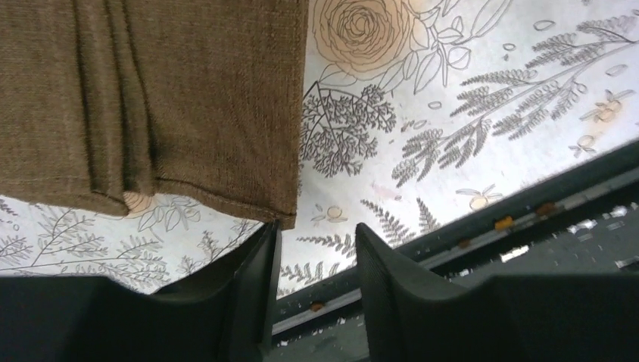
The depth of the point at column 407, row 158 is 15.5 cm.
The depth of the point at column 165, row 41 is 12.8 cm.
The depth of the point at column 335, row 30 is 13.0 cm.
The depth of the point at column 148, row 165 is 15.1 cm.
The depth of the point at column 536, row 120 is 14.2 cm.
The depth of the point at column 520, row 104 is 13.9 cm.
